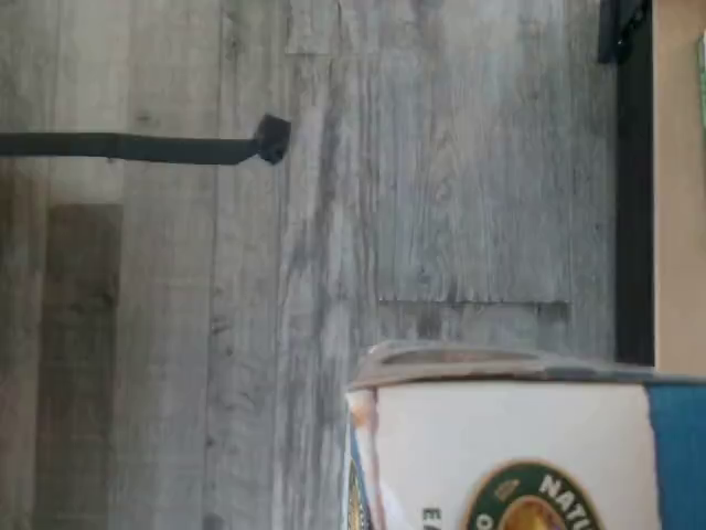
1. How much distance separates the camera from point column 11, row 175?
19.1 inches or so.
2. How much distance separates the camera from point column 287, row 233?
18.4 inches or so.
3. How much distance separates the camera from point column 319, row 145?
18.7 inches or so.
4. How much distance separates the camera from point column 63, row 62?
19.4 inches or so.
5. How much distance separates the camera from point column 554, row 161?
18.3 inches or so.
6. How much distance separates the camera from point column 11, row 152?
19.1 inches or so.
